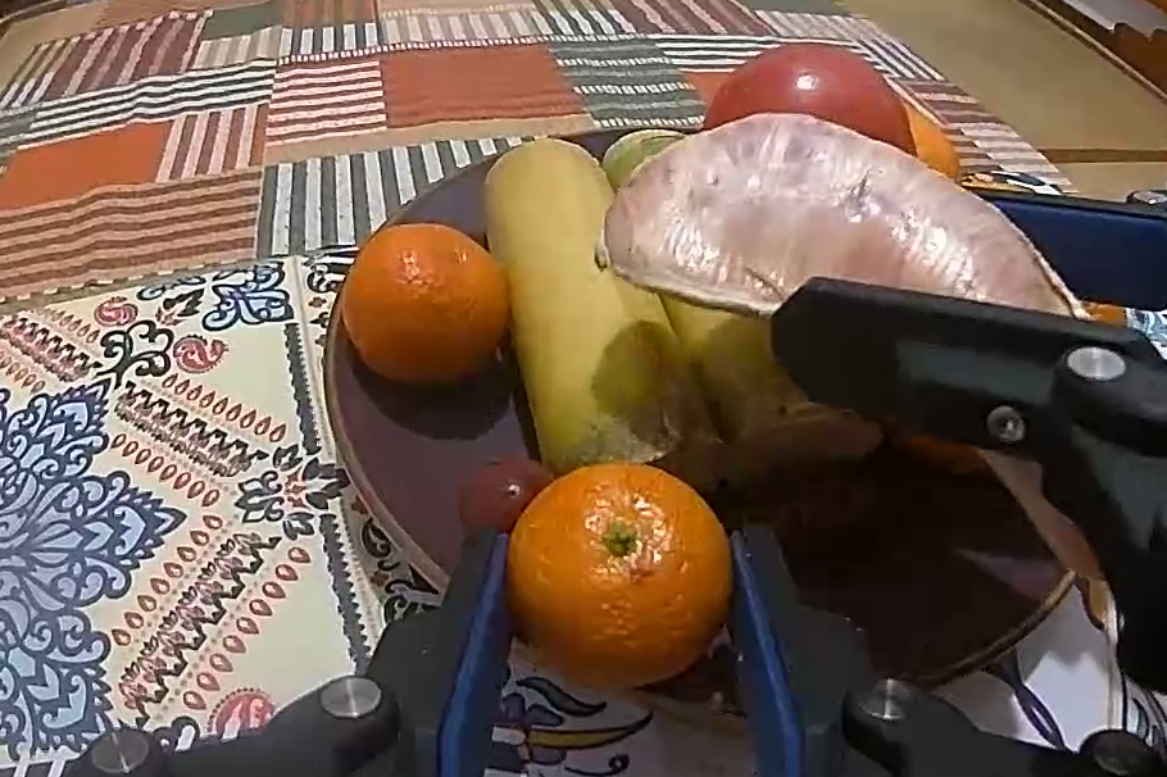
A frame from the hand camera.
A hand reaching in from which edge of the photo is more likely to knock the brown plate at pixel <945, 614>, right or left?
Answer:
right
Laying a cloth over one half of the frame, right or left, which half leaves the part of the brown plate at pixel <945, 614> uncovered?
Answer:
left
